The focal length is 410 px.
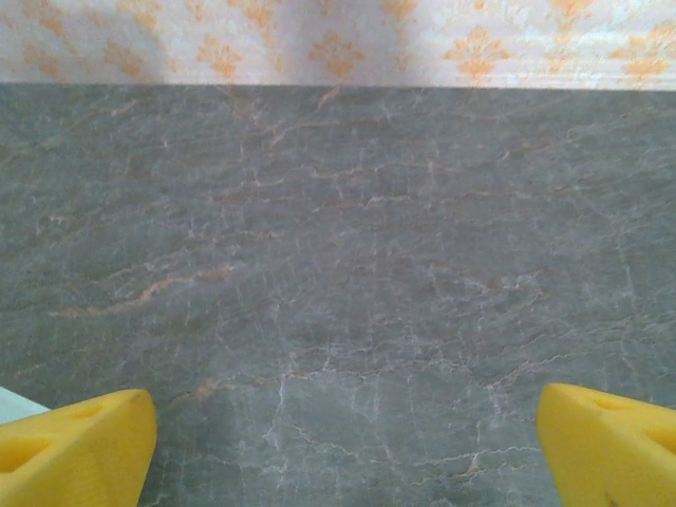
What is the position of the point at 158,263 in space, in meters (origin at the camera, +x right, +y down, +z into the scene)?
(-0.171, 0.013, 0.384)

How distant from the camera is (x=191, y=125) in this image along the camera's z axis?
47.9 cm

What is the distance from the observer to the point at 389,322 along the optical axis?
1.020ft

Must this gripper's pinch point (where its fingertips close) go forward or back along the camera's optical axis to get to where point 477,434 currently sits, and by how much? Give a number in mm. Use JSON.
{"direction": "forward", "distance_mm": 168}

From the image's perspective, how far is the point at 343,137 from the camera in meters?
0.42

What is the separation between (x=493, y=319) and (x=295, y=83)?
0.34 m

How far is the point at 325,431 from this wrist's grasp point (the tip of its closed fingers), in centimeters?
20.8

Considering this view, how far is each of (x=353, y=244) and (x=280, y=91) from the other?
234 millimetres

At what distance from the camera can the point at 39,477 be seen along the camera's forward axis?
0.06 meters

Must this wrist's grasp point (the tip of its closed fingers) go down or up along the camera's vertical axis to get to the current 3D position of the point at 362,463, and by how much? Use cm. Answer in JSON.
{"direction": "down", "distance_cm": 10.3}

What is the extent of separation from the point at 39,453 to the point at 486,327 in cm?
27.5

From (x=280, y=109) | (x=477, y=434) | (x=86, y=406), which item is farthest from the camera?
(x=280, y=109)

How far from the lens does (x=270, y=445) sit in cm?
28.3

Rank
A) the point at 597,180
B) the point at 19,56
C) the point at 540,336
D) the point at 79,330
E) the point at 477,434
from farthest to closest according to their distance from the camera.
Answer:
the point at 19,56
the point at 79,330
the point at 597,180
the point at 540,336
the point at 477,434

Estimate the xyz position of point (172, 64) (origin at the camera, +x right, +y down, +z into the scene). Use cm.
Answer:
(-20.8, -22.7, 50.3)

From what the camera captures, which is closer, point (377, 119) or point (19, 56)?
point (377, 119)

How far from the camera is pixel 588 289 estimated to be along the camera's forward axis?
0.963 feet

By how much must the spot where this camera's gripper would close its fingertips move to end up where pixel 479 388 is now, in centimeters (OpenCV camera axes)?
(9.1, 5.7, 18.2)

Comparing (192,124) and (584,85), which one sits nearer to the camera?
(584,85)

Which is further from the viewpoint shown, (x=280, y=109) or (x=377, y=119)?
(x=280, y=109)

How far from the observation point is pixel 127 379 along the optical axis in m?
0.33

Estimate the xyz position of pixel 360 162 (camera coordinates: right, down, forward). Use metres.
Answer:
(0.018, -0.085, 0.398)

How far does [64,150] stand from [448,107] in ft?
1.50

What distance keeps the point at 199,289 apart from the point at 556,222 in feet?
0.99

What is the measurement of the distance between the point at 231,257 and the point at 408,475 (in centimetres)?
22.6

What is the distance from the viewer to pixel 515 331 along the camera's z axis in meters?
0.29

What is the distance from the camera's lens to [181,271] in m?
0.37
